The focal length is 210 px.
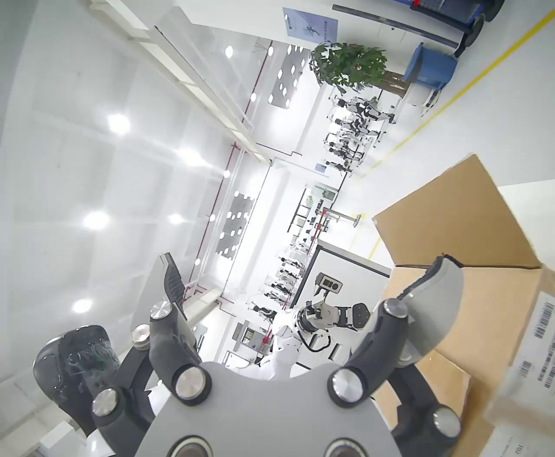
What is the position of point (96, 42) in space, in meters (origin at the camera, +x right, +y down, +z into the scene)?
(-2.279, -2.470, 2.484)

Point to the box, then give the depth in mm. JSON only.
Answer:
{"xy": [459, 225], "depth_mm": 273}

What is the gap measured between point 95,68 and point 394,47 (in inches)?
150.45

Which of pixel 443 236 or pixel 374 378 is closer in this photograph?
pixel 374 378

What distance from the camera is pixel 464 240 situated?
273 millimetres

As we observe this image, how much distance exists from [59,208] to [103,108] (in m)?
1.521

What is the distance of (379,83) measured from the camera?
8.788ft

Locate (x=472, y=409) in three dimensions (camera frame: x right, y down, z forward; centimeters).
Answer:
(18.6, 16.4, 18.4)

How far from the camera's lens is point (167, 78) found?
11.442 ft

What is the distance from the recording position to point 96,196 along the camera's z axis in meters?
3.212

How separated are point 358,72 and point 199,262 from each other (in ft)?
17.904

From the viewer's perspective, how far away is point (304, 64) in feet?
17.704

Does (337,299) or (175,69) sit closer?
(337,299)

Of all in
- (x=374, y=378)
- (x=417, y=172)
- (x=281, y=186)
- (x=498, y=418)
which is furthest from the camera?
(x=281, y=186)

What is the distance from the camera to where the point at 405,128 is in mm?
3217

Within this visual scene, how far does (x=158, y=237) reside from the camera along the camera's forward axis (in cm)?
454.5

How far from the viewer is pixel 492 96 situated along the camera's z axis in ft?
4.907

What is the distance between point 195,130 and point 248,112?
1.694m
